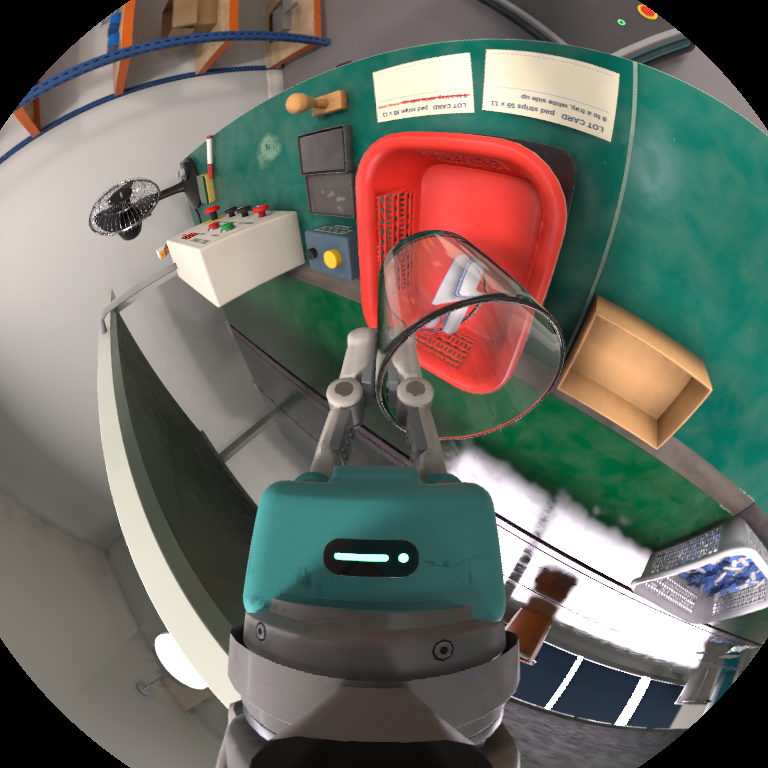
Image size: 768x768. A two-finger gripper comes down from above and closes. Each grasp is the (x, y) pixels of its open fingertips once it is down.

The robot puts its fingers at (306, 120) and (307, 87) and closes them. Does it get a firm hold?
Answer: Yes

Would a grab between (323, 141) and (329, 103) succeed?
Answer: No

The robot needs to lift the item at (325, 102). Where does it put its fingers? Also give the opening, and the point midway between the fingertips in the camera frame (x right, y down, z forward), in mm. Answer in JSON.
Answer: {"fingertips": [[306, 88], [308, 120]], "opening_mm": 50, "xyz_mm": [-98, -358, 216]}

